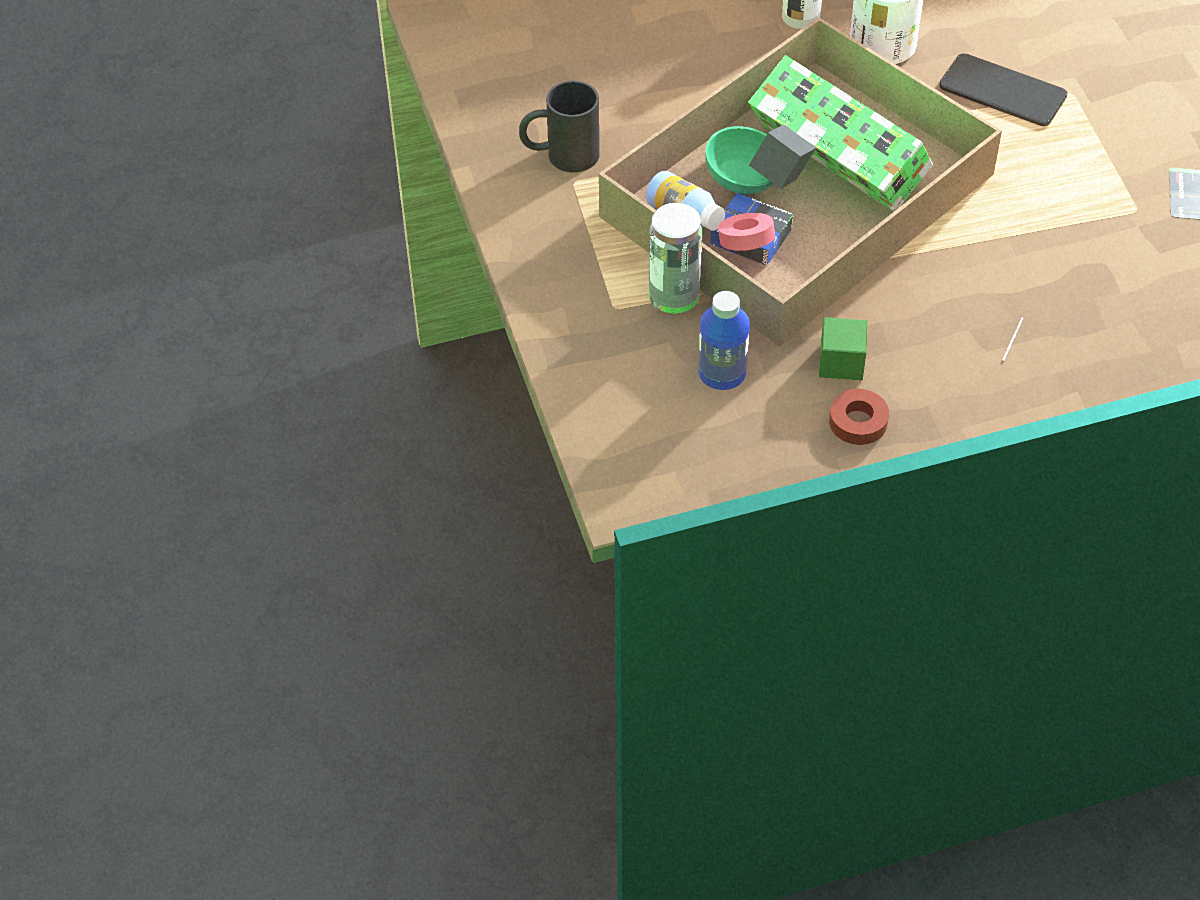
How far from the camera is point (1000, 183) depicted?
2611 millimetres

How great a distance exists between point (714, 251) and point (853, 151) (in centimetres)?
24.0

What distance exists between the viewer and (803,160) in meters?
2.521

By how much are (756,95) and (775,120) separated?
44 millimetres

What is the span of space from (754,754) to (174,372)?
135.3cm

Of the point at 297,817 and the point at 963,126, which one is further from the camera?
the point at 297,817

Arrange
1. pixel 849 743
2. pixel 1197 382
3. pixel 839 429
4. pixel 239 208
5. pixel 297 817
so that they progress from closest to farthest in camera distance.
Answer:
pixel 1197 382 < pixel 839 429 < pixel 849 743 < pixel 297 817 < pixel 239 208

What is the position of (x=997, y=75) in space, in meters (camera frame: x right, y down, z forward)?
(0.518, -0.488, 2.721)

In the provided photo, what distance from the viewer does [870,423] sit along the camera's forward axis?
2.355 meters

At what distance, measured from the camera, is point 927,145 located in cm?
265.0

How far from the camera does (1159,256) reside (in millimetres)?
2533

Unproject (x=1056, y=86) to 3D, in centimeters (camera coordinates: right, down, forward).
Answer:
(59.2, -47.1, 270.7)

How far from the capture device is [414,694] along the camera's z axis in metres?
3.004

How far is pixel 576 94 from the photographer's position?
2.611 meters

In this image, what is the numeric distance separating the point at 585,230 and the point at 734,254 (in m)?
0.187

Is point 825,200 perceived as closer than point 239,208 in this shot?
Yes

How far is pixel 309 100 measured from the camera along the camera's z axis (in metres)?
3.770

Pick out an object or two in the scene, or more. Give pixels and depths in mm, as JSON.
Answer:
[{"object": "bottle", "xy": [723, 343], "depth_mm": 2347}, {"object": "bowl", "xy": [736, 159], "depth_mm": 2608}]
